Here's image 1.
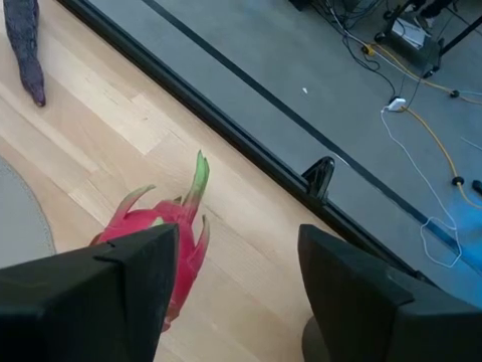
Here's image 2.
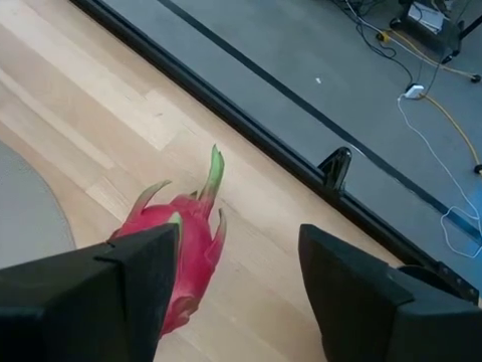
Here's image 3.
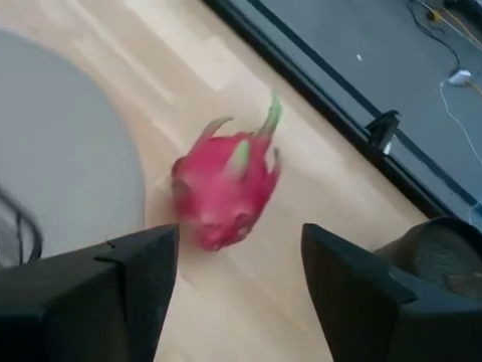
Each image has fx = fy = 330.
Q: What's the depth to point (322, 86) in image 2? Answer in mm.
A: It's roughly 1962 mm from the lens.
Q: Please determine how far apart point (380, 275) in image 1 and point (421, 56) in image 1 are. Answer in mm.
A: Estimated: 3011 mm.
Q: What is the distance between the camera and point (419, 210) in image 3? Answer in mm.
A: It's about 429 mm away.
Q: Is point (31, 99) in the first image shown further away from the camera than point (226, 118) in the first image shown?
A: No
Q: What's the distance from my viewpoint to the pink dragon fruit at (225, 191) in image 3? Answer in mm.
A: Roughly 263 mm from the viewpoint.
